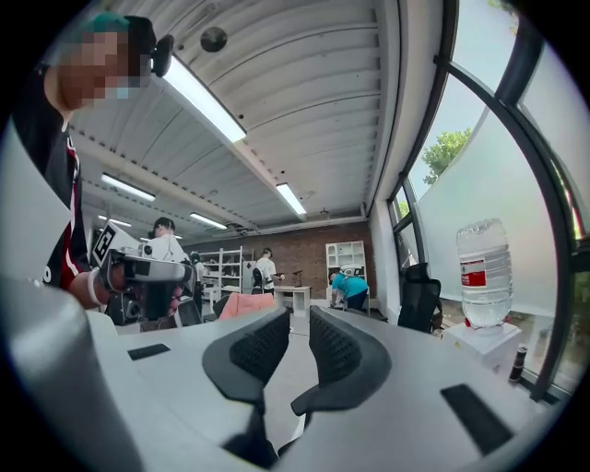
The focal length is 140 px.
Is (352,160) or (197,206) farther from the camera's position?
(197,206)

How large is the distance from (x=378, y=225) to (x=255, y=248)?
169.39 inches

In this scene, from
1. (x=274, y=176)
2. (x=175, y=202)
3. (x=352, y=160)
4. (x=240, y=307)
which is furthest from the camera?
(x=175, y=202)

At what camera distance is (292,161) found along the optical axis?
2.31m

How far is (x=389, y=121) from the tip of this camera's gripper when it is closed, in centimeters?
218.1

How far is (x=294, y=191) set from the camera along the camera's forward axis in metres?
3.28

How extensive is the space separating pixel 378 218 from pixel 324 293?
2.74m

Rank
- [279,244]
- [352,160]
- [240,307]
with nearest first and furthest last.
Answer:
[240,307]
[352,160]
[279,244]

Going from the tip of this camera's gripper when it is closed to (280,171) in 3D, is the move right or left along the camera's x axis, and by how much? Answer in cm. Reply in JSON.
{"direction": "left", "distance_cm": 31.6}

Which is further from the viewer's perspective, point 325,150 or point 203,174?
point 203,174

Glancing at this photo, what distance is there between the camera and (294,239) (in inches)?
191.77

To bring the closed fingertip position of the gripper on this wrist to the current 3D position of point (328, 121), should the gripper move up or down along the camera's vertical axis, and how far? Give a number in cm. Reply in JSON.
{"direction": "up", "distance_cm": 162.9}

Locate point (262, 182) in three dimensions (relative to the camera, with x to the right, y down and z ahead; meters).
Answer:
(-0.775, -1.228, 2.919)

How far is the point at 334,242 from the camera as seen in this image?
4.40m

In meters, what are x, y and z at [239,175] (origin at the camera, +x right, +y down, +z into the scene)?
(-1.193, -1.291, 2.603)

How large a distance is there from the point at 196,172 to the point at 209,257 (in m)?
4.18

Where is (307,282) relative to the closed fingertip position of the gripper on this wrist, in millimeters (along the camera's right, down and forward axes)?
(343, 1401, 4322)

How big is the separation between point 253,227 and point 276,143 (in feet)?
12.70

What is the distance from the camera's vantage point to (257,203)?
3824 mm

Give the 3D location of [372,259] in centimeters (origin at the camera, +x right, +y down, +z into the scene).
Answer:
(231.5, 65.1, 392.8)

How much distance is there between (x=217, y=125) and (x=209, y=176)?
1708 mm

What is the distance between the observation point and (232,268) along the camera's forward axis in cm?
503.3

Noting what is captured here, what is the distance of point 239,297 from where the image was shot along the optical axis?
2050 mm

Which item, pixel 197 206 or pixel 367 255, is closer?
pixel 197 206

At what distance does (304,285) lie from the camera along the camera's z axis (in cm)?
443.5

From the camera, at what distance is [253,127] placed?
1.58 meters

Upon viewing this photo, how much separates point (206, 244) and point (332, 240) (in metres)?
5.74
